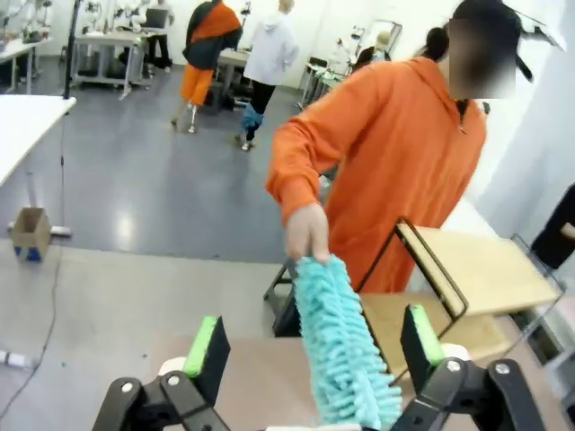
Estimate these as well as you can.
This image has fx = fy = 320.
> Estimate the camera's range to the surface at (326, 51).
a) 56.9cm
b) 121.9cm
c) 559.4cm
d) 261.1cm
c)
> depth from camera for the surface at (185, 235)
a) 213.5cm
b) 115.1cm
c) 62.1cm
a)
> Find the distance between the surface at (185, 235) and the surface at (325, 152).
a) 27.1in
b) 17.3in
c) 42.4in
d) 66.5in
d)
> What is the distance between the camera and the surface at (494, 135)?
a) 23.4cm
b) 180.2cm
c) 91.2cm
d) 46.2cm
b)
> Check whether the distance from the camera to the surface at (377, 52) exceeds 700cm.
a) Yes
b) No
b)
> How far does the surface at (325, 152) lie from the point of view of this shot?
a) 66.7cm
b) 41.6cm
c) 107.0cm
a)
